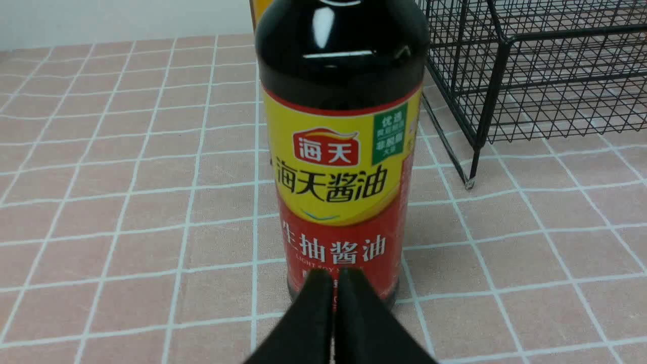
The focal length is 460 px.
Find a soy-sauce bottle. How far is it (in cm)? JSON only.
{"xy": [342, 47], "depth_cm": 14.6}
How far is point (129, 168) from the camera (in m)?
0.37
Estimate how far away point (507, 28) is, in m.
0.54
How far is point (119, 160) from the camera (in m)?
0.38
